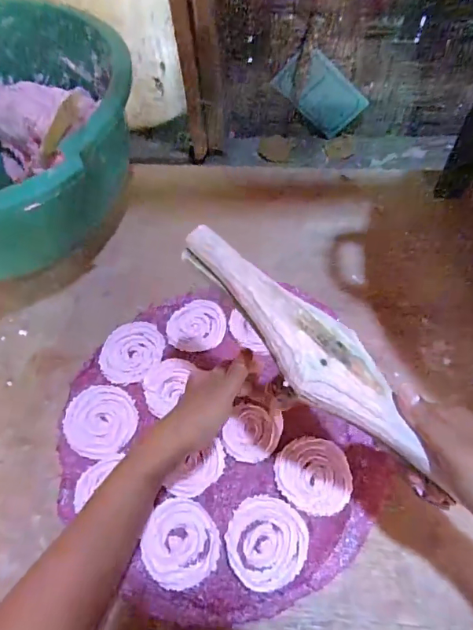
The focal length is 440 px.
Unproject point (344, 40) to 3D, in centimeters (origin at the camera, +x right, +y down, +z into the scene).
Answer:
(18.0, -45.6, 73.6)

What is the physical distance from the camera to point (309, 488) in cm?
45.3

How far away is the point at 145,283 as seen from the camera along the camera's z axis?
0.642m

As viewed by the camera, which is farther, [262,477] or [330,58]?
[330,58]

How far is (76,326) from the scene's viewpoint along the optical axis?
0.595 meters

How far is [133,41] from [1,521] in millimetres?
700

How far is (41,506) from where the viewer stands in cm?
45.5

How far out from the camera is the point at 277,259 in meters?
0.668

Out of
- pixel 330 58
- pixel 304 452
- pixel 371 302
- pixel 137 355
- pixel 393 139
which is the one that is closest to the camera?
pixel 304 452

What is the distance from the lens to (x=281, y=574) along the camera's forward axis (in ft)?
1.357

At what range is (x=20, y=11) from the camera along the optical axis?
0.662 metres

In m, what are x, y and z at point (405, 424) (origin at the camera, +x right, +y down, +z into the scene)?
(0.126, 0.082, 0.330)

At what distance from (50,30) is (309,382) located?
0.677m

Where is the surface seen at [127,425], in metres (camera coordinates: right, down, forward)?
(-0.122, 0.124, 0.498)

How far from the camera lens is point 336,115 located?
817mm

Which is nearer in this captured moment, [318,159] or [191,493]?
[191,493]

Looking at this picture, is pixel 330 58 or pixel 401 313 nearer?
pixel 401 313

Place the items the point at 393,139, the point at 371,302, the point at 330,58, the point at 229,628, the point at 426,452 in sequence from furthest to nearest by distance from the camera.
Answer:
the point at 393,139 → the point at 330,58 → the point at 371,302 → the point at 229,628 → the point at 426,452

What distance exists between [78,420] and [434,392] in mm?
422

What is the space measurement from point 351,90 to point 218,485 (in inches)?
27.56

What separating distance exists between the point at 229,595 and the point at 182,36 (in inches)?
28.03

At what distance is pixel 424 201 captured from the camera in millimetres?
639

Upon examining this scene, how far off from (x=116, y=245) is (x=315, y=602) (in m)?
0.502
